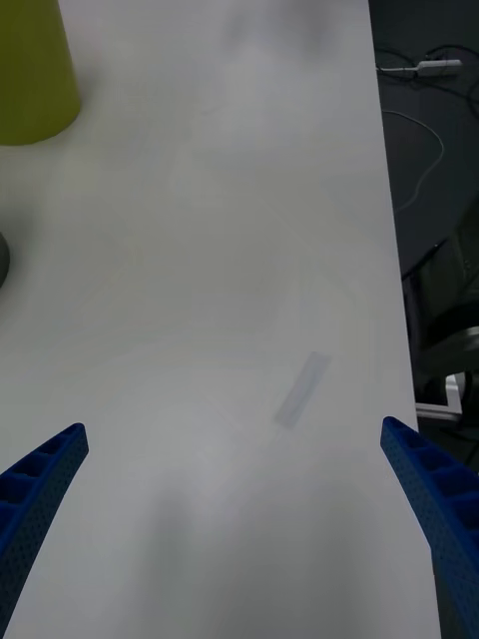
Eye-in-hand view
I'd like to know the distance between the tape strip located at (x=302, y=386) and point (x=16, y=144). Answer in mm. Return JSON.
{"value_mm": 468}
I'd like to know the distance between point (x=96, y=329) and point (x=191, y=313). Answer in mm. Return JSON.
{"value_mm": 96}
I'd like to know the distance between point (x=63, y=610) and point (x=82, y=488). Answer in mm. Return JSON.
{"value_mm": 84}
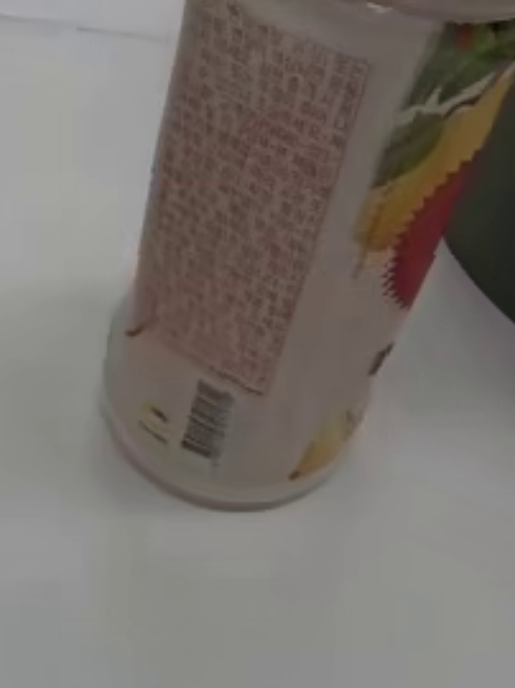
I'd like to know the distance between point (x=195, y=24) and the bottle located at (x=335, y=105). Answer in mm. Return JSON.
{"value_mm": 29}
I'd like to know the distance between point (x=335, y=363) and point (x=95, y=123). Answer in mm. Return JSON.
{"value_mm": 161}
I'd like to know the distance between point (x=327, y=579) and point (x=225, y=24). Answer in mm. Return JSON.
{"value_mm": 138}
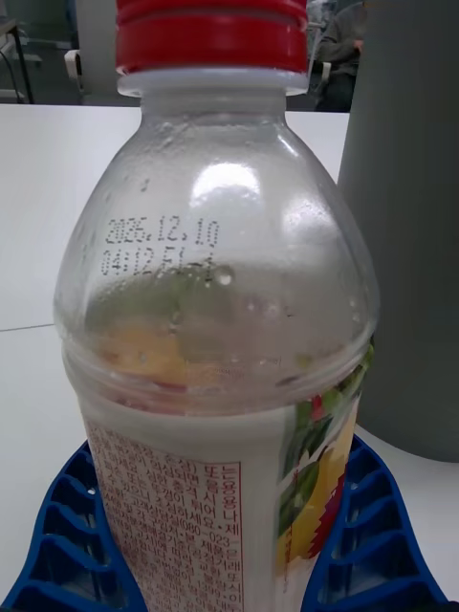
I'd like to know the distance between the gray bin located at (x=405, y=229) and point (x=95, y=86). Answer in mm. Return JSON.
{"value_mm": 2623}
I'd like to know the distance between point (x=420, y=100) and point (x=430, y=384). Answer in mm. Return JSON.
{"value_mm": 130}
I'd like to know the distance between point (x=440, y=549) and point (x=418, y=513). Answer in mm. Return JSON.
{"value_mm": 18}
